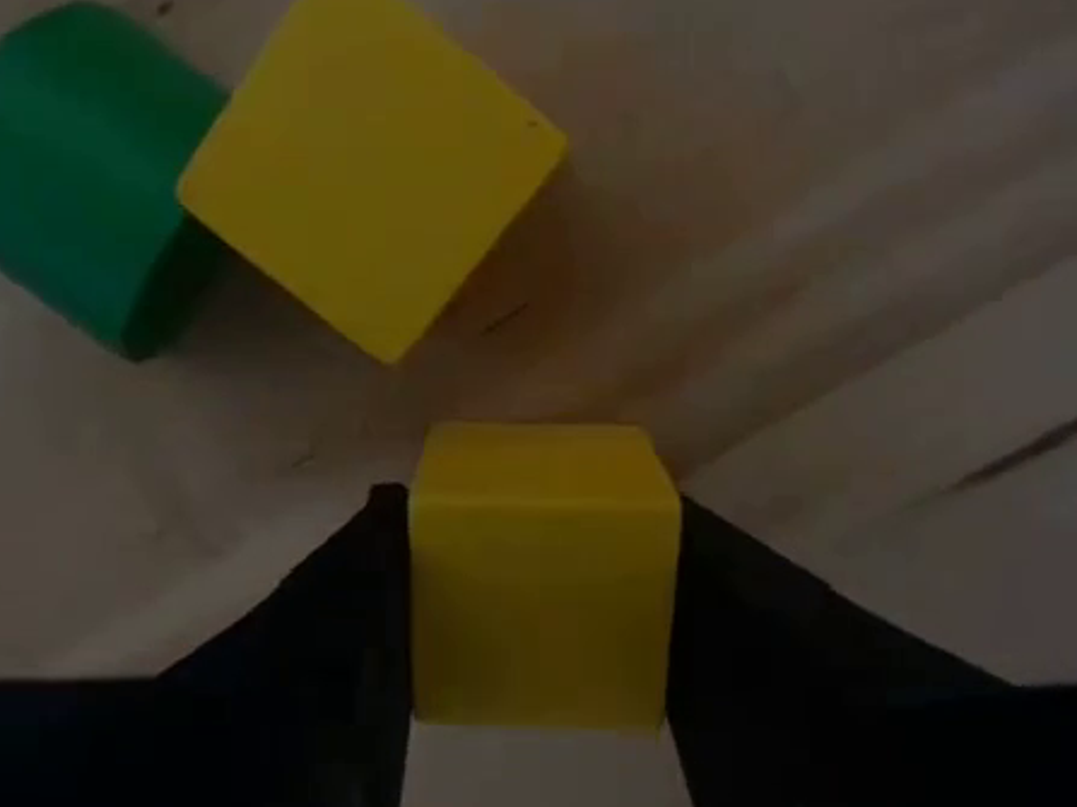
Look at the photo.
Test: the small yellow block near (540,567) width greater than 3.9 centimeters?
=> nope
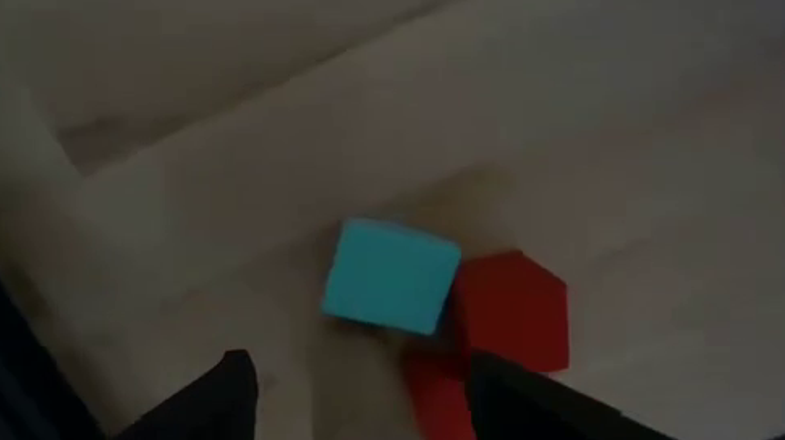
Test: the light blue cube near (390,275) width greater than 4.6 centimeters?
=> nope
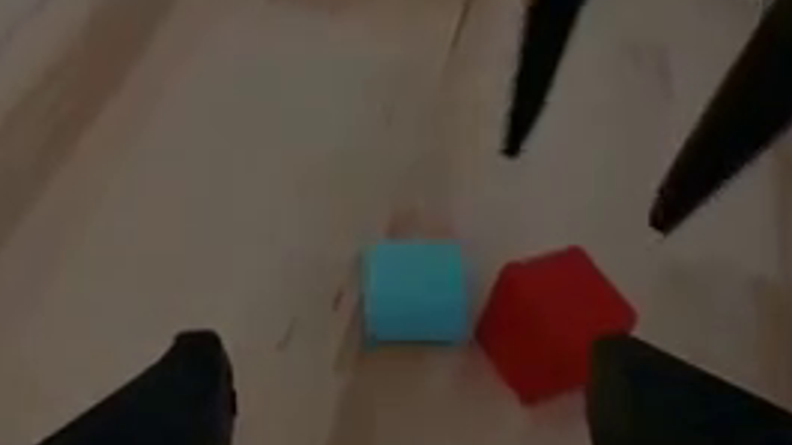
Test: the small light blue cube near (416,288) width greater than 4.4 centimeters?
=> nope
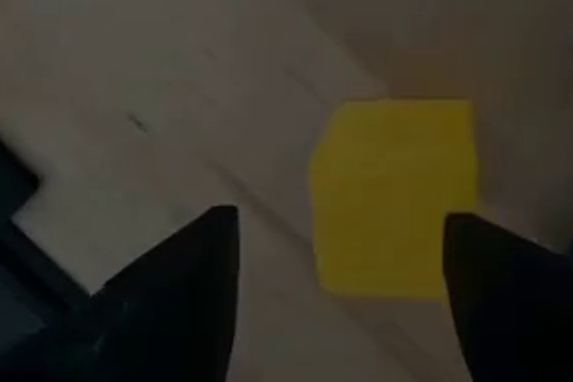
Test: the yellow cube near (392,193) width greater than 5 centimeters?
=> nope
